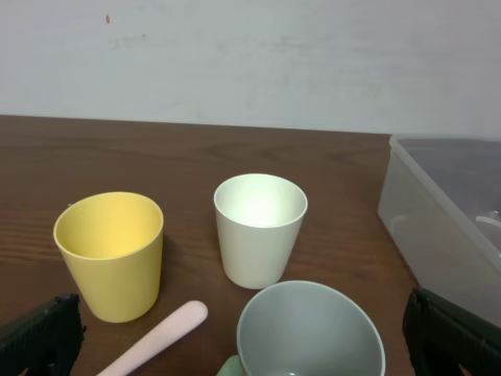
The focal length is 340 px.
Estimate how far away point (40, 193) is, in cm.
41.2
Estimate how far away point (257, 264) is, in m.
0.279
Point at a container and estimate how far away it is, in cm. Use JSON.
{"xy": [474, 208], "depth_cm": 41.3}
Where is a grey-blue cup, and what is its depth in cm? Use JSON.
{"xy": [307, 333], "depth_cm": 21.9}
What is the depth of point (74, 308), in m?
0.093
